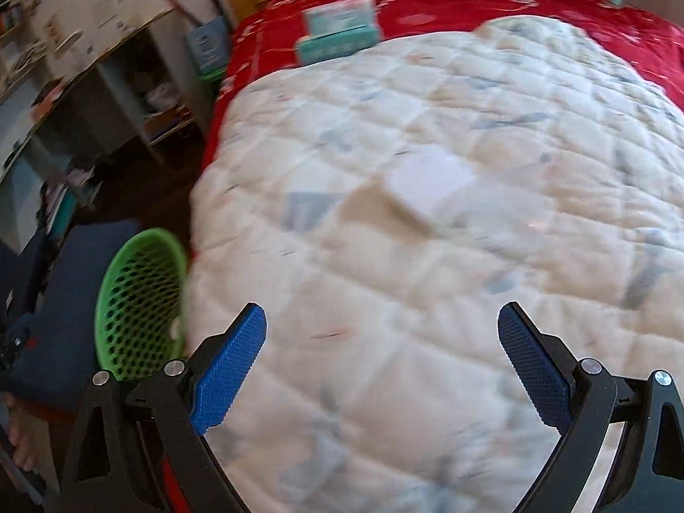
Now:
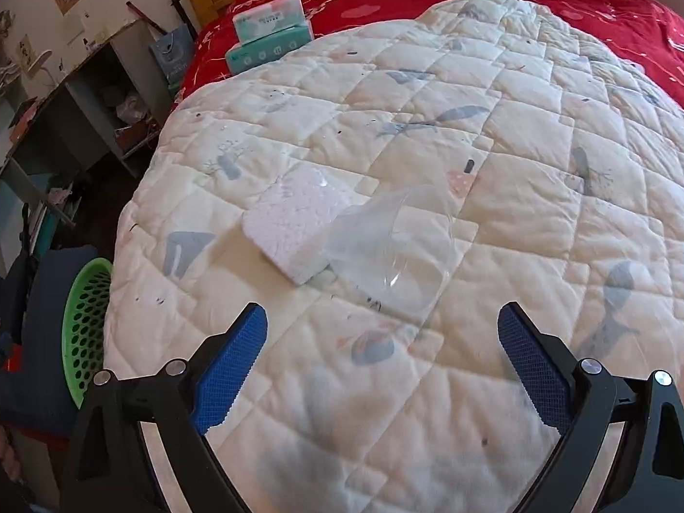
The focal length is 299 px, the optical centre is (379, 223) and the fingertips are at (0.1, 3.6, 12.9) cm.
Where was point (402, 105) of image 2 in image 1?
[483, 106]
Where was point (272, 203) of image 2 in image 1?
[411, 168]
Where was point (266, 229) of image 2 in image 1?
[410, 188]
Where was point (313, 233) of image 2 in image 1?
[450, 193]
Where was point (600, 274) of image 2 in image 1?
[642, 235]
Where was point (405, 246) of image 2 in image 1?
[510, 210]
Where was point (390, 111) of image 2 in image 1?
[475, 110]
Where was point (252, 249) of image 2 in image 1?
[384, 208]
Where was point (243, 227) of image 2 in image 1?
[383, 187]
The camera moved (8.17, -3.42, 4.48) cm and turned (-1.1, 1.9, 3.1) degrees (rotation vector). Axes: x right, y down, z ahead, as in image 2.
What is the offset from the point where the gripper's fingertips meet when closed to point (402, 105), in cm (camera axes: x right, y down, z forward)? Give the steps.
Same point in image 1: (483, 106)
Lens distortion: too large to triangulate
Estimated depth ≈ 26.7 cm
Right of the camera ≈ 2.2 cm
Down from the camera ≈ -11.2 cm
Offset = (right, down, depth) − fingertips = (2.2, -11.2, 26.7) − (0.1, 3.6, 12.9) = (2.1, -14.8, 13.8) cm
Would the fingertips close on that exact spot? no
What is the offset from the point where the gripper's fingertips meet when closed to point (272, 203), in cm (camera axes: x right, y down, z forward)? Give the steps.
Same point in image 1: (411, 168)
Lens distortion: small
Corrected for the turn = (411, 168) rotated by (1.1, -1.9, -3.1) degrees = (398, 161)
Disparity in x = 398 − 272 = 126 px
Pixels from centre = 398 − 379 = 19 px
Depth = (focal length × move right − pixels from centre × move ahead) / disparity = (299 × 8.17 − 19 × 4.48) / 126 = (2442.83 − 85.12) / 126 = 2357.71 / 126 = 18.7 cm
Right of the camera ≈ -7.0 cm
Down from the camera ≈ -1.3 cm
Offset = (right, down, depth) − fingertips = (-7.0, -1.3, 18.7) − (0.1, 3.6, 12.9) = (-7.1, -4.9, 5.8) cm
Would the fingertips close on that exact spot? no
